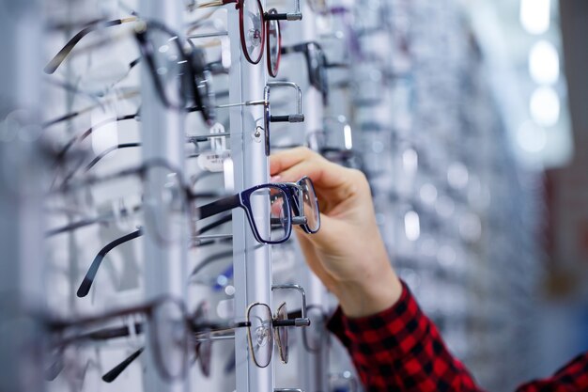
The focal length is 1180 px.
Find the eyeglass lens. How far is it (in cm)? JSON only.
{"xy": [170, 338], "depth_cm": 60.5}
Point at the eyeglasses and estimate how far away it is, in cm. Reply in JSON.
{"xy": [258, 216], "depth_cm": 72.7}
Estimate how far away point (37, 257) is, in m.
0.510
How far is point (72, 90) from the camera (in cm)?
75.5
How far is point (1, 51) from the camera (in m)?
0.507
